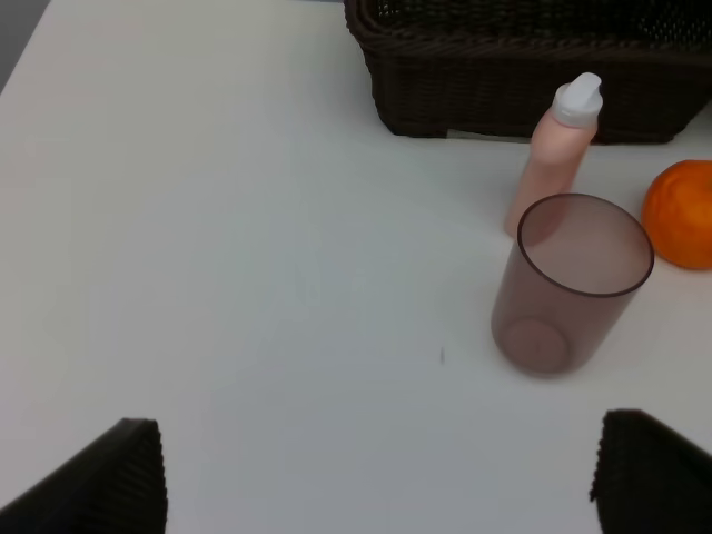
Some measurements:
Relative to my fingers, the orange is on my right.
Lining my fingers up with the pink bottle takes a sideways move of 116 mm right.
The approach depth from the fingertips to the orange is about 310 mm.
